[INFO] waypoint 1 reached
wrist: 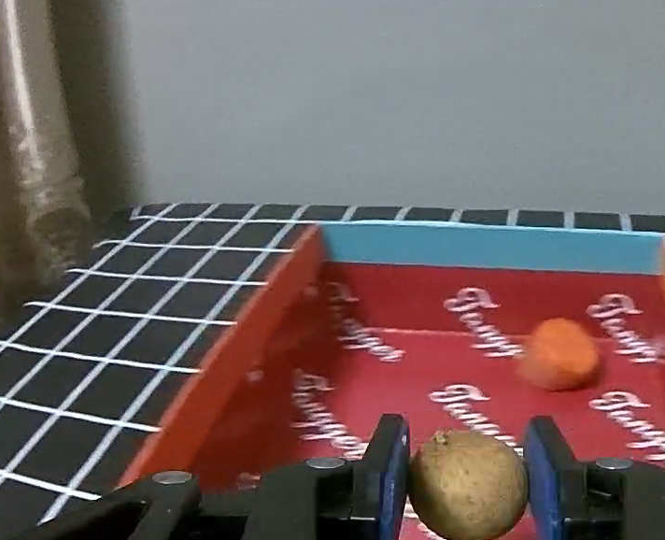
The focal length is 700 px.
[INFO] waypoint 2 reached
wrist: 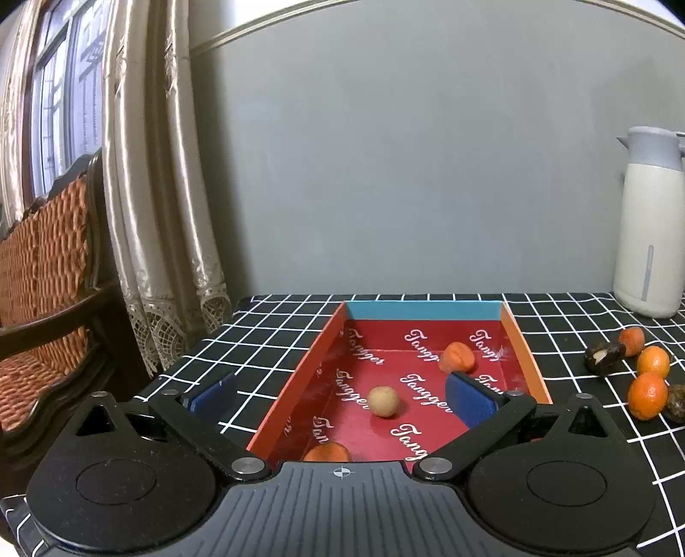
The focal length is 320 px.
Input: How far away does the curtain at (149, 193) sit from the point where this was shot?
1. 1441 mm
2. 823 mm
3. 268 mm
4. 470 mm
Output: 4. 470 mm
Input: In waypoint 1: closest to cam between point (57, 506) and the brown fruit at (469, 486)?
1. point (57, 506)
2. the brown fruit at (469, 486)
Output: 2. the brown fruit at (469, 486)
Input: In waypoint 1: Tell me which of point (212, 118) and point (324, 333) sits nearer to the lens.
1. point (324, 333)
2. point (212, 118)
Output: 1. point (324, 333)
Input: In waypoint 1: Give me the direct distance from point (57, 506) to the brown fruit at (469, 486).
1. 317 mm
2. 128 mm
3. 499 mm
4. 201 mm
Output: 4. 201 mm
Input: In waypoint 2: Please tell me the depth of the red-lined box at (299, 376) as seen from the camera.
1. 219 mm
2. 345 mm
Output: 1. 219 mm
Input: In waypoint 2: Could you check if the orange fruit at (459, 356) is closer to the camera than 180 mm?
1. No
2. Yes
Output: 1. No
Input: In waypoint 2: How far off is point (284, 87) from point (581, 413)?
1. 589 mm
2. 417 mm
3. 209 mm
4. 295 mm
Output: 1. 589 mm
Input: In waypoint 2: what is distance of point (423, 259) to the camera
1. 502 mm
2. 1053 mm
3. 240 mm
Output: 1. 502 mm
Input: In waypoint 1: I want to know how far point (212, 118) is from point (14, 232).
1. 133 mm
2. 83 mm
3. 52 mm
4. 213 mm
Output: 4. 213 mm
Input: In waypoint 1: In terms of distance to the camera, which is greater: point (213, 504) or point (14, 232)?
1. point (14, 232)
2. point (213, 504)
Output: 1. point (14, 232)
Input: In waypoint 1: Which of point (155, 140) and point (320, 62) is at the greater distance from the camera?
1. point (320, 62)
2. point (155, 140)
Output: 2. point (155, 140)
